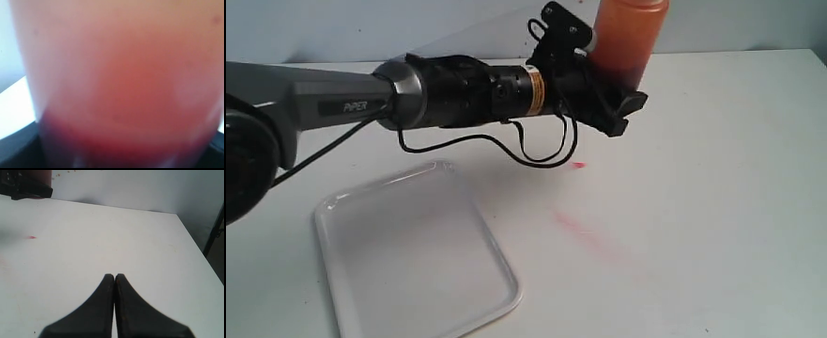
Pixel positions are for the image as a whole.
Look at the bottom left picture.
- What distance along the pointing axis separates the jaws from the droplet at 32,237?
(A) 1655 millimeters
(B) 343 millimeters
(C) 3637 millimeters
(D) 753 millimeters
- (B)
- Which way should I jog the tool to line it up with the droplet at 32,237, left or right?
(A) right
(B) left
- (B)
